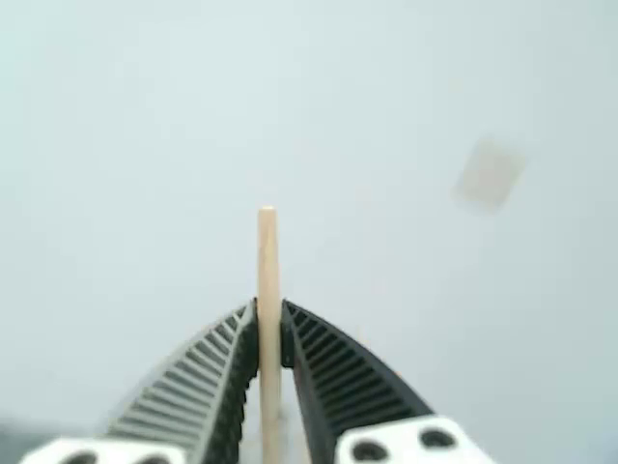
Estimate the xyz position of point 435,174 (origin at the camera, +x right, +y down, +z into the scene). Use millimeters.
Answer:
(128, -60, 436)

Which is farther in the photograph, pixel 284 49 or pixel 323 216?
pixel 323 216

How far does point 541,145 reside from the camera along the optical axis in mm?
425

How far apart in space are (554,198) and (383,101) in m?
0.203

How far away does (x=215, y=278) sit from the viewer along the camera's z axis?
0.463 metres

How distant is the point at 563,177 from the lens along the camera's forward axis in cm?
43.7

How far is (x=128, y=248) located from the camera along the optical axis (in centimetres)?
45.1

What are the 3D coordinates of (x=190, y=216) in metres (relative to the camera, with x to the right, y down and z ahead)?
(-0.118, -0.019, 0.441)

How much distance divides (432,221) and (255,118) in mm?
208

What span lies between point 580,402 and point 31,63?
2.314 feet

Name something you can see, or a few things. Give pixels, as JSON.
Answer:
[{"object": "wooden chopstick", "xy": [267, 251]}]

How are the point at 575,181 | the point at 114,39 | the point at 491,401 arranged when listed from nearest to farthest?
the point at 114,39 → the point at 575,181 → the point at 491,401

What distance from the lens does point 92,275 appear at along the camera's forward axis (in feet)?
1.513

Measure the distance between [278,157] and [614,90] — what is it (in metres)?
0.319

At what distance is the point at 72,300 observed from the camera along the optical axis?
1.541 feet

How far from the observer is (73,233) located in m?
0.444

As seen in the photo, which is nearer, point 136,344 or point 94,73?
point 94,73

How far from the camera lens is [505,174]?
1.433 feet
